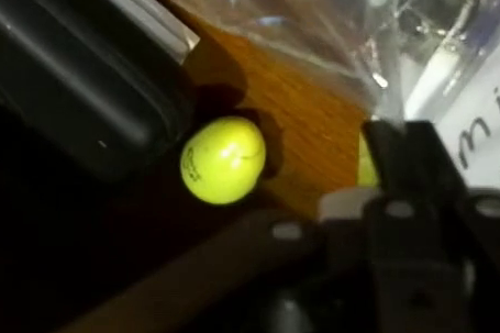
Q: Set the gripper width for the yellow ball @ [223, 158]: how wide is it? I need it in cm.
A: 4.5 centimeters.
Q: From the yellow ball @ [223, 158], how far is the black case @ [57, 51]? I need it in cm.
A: 9.2 centimeters.
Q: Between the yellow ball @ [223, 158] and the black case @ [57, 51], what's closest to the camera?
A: The black case.
